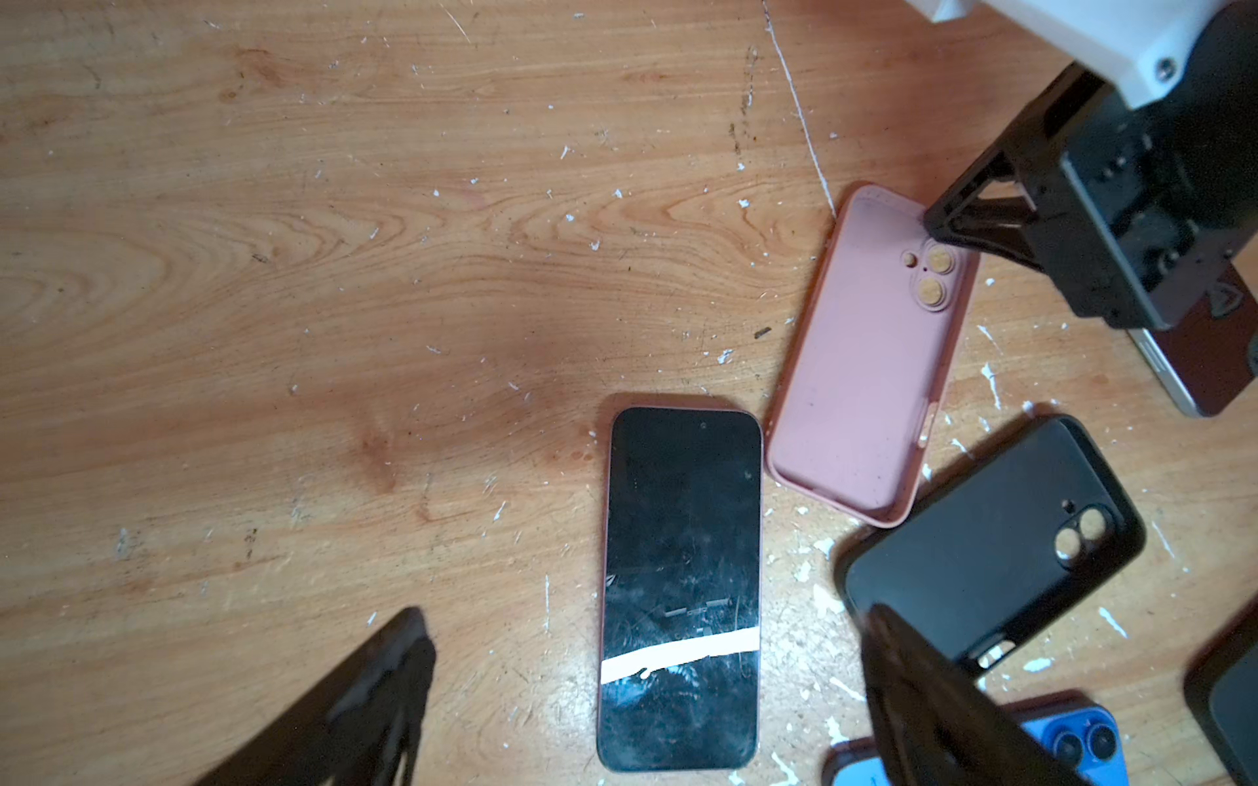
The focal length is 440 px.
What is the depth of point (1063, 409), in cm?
23.4
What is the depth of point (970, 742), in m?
0.066
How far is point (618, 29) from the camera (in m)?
0.229
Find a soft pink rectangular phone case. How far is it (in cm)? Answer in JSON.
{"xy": [869, 380], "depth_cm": 22.5}
